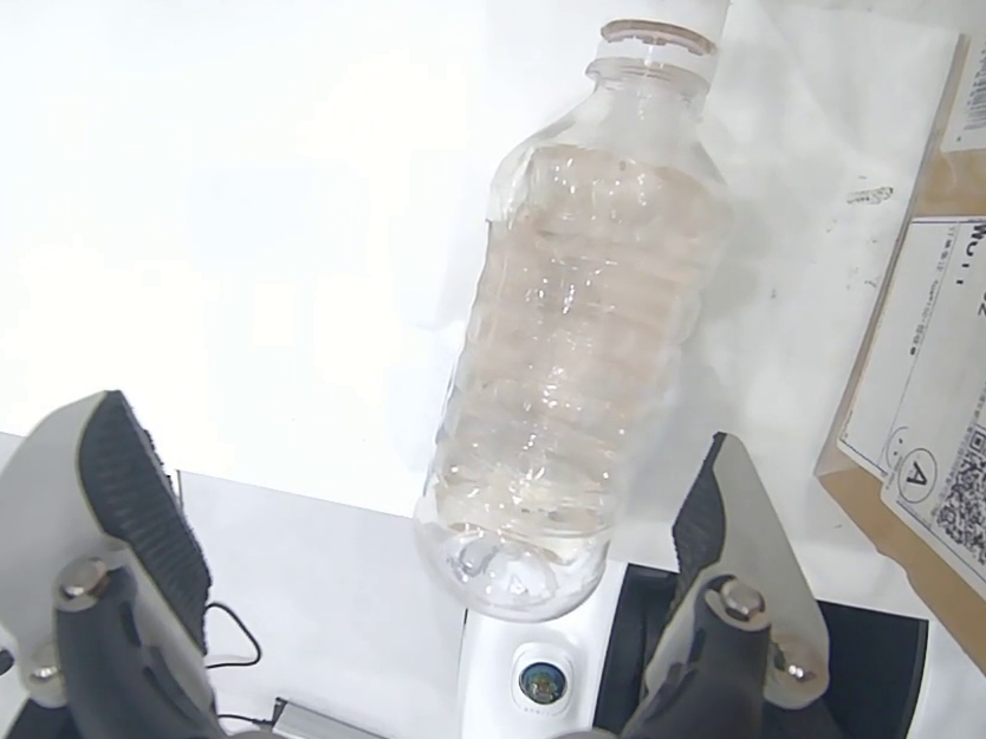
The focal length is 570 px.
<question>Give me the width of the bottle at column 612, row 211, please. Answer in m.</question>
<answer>Around 0.061 metres</answer>
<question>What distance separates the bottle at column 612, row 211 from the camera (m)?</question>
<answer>Around 0.139 metres</answer>
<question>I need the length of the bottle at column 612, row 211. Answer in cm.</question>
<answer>Around 16.9 centimetres</answer>
